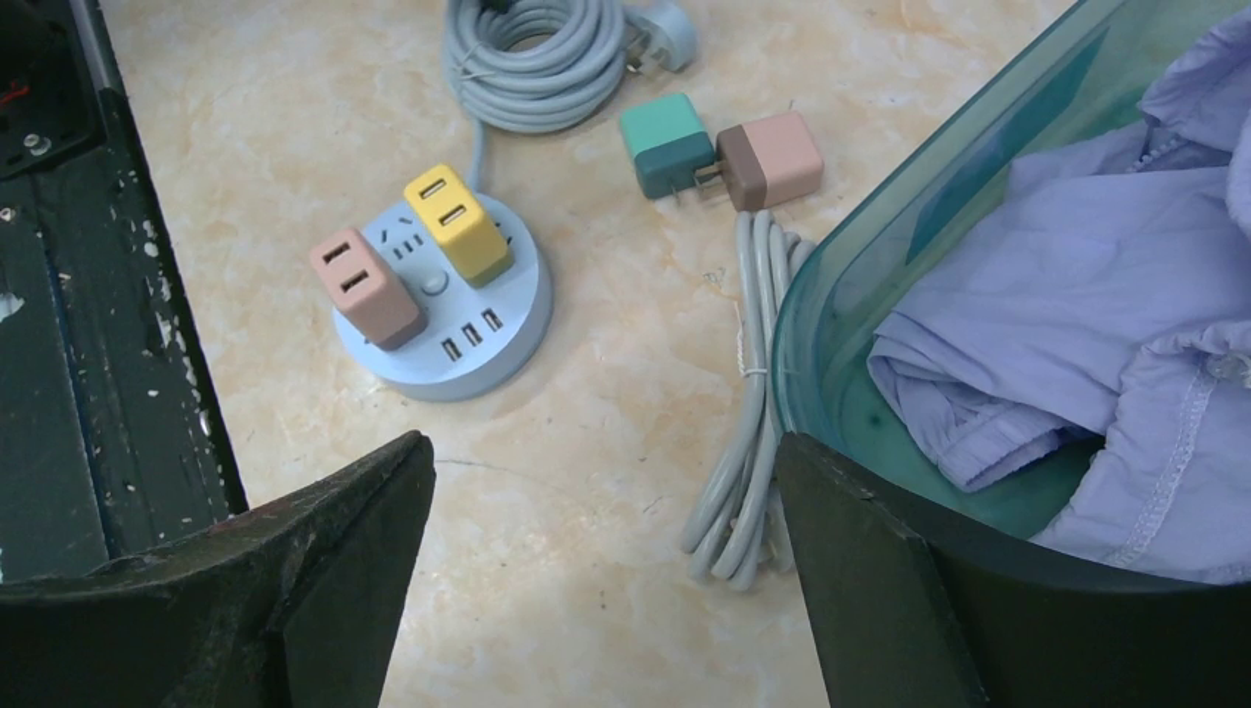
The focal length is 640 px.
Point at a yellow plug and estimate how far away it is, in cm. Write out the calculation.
Pixel: (466, 235)
Opposite edges: (424, 174), (497, 276)
Apparent span = sqrt((497 - 424)**2 + (276 - 174)**2) = 125 px
Real span ~ 5.6 cm
Depth = focal length * real span / apparent span = 640 * 5.6 / 125 = 28.7 cm
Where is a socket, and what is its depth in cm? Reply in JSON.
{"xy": [475, 345], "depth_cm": 30.6}
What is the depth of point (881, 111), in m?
0.357
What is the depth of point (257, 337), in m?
0.355
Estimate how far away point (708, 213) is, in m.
0.348
